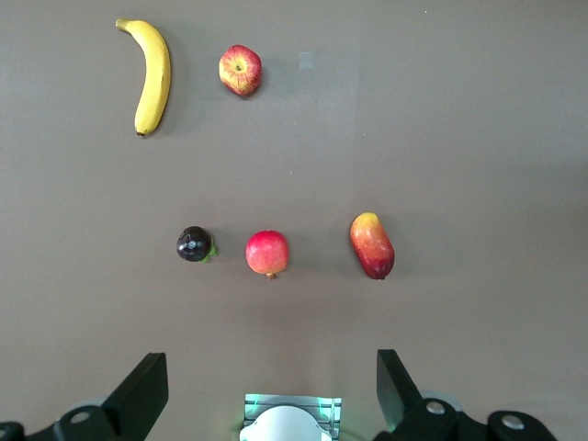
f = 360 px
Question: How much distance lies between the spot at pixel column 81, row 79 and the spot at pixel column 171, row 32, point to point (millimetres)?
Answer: 178

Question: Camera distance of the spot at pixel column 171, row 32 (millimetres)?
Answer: 599

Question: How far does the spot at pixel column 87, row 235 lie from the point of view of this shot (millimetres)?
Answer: 663

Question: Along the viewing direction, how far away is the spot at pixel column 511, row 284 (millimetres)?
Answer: 673

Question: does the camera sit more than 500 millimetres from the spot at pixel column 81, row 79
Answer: yes

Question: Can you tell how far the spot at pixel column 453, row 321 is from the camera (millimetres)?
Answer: 687

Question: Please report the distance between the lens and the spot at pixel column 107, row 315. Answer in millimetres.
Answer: 691

